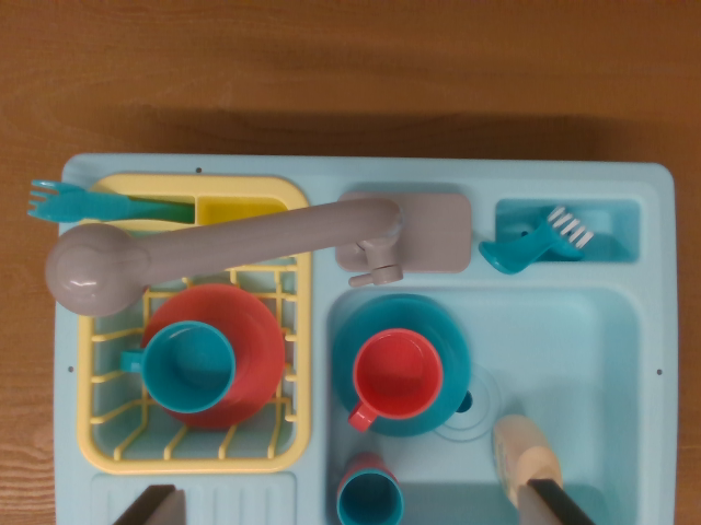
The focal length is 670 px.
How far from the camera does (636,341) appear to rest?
431mm

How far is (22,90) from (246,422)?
0.31 metres

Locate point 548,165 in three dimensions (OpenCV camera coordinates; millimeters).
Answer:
(122, -66, 425)

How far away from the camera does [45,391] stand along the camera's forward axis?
51.0cm

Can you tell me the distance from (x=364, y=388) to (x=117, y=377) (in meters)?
0.16

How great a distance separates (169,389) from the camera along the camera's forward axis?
0.44 m

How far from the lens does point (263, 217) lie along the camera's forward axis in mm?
260

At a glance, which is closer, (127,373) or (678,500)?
(127,373)

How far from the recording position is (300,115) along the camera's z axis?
0.52 m

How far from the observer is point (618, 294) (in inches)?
16.98

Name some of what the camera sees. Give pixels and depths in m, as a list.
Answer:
- yellow drying rack [110, 438]: 0.417 m
- teal mug [188, 366]: 0.464 m
- teal plate [401, 312]: 0.473 m
- teal brush [538, 243]: 0.429 m
- detergent [526, 451]: 0.412 m
- teal cup [369, 498]: 0.463 m

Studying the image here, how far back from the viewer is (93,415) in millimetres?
409

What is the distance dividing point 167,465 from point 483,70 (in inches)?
14.41

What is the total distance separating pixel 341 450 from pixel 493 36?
334mm

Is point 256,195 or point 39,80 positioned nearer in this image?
point 256,195

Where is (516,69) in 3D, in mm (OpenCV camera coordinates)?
(126, -156, 524)

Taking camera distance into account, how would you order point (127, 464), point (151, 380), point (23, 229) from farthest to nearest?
point (23, 229), point (151, 380), point (127, 464)

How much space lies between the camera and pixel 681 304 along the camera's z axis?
52.7 cm
